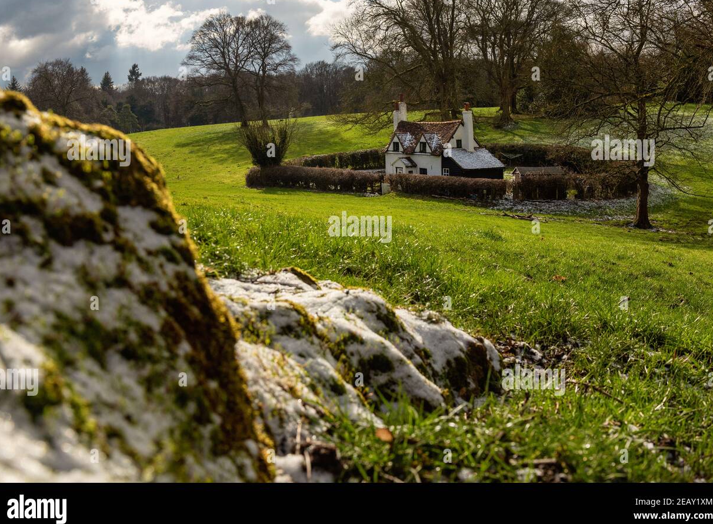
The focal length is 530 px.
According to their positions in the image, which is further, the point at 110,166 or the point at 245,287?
the point at 245,287

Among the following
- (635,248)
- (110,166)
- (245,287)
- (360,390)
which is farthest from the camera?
(635,248)

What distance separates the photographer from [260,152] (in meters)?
46.1

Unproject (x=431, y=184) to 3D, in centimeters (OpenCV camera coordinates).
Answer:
(592, -614, 4169)

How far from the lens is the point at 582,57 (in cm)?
2588

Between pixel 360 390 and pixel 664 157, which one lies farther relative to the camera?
pixel 664 157

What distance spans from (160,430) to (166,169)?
196ft

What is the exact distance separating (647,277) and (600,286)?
14.4ft

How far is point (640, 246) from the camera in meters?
22.7

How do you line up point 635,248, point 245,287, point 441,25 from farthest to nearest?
point 441,25 → point 635,248 → point 245,287

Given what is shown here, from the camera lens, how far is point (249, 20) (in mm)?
67231

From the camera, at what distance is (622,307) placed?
821cm

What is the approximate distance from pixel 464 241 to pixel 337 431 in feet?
36.2

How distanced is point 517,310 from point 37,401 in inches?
244

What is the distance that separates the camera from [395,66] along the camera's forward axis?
57.1m

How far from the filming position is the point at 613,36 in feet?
72.8

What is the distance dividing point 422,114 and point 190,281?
73.9 m

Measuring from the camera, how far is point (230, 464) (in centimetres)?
222

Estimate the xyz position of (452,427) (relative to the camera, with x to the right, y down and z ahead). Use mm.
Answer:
(537, 932, 2984)

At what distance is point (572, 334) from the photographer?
6831 mm

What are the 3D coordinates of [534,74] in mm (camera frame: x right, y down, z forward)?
(13615, -14359, 40214)

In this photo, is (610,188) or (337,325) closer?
(337,325)

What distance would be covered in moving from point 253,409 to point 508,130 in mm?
66981
